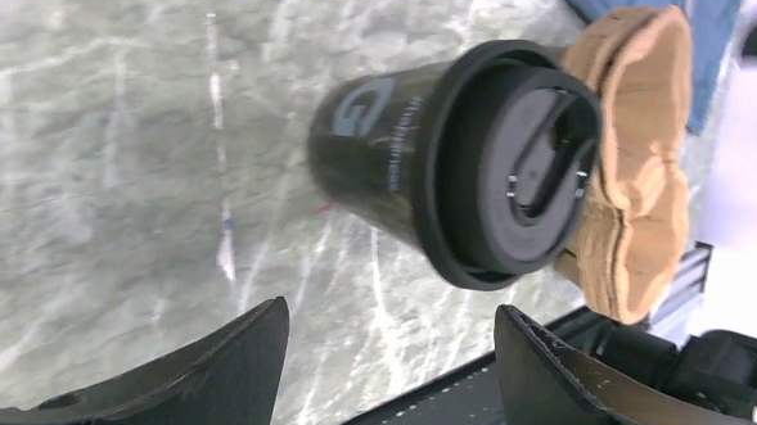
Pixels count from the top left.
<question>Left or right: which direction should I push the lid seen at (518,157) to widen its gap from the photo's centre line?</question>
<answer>right</answer>
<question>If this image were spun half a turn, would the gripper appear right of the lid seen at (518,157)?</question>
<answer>yes</answer>
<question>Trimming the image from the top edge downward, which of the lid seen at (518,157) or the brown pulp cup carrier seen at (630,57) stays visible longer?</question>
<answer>the lid</answer>
